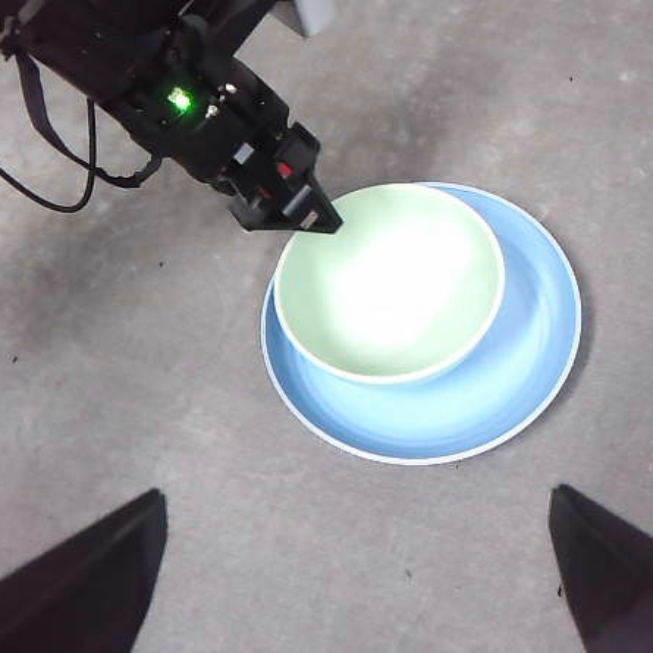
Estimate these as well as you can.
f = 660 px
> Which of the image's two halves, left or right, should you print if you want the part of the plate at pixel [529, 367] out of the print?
left
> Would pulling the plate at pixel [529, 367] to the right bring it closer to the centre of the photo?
no
